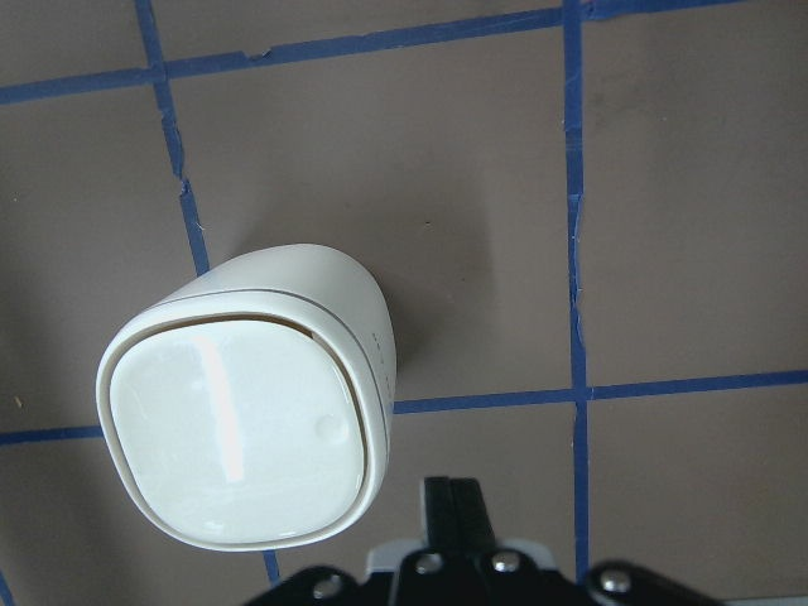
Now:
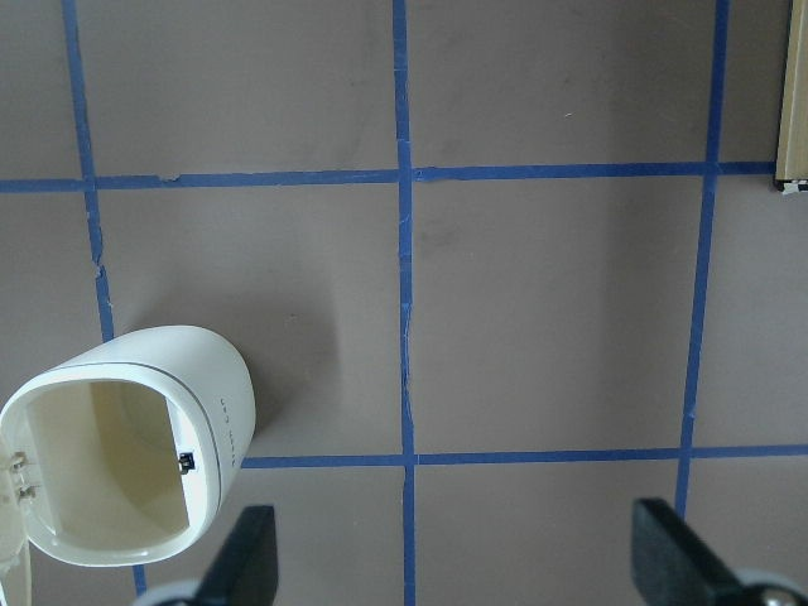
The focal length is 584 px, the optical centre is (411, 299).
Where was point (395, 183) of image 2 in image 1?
[559, 27]
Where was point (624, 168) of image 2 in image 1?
out of view
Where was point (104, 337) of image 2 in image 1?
[198, 270]
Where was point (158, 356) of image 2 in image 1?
[290, 280]
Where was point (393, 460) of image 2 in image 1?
[561, 395]
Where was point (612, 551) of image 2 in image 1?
out of view
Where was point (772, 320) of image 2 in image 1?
out of view
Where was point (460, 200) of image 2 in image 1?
[648, 42]
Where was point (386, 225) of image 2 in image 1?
[548, 88]
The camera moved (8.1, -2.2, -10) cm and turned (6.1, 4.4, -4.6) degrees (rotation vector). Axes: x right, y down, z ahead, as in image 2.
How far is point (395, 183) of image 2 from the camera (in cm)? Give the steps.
Match in image 1: (559, 27)
Lens distortion: small
Without the rotation = (559, 27) rotated by (-6.1, -4.4, 4.6) degrees = (525, 113)
Shift in x = 525 − 395 = 130 px
Pixels from centre = 525 − 411 = 114 px
Depth = (focal length × move right − pixels from centre × move ahead) ÷ shift = (584 × 8.1 − 114 × (-10)) ÷ 130 = (4730.4 − (-1140)) ÷ 130 = 5870.4 ÷ 130 = 45.2 cm
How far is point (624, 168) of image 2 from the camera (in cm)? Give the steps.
Match in image 1: out of view, so can't triangulate
Depth by eye ≈ 45.0 cm
